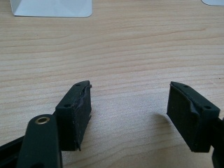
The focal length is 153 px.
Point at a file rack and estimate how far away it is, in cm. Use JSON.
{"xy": [52, 8], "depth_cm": 17.7}
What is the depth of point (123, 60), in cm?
13.9
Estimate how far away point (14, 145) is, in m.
0.061
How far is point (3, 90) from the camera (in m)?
0.113
